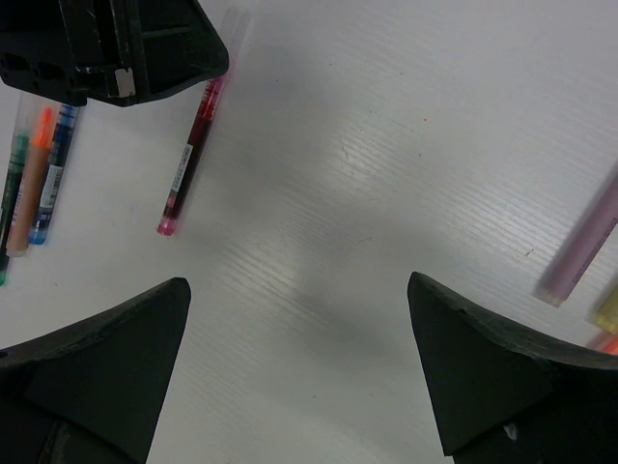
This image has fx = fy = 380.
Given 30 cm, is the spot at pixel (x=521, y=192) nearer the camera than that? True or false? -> true
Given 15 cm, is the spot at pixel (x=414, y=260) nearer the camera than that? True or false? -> false
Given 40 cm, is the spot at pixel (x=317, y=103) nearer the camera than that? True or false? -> true
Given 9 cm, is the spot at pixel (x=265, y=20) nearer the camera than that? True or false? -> false
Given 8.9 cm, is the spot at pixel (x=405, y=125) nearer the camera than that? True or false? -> false
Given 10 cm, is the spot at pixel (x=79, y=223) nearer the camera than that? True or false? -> false
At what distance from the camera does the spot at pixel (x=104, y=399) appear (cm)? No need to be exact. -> 9
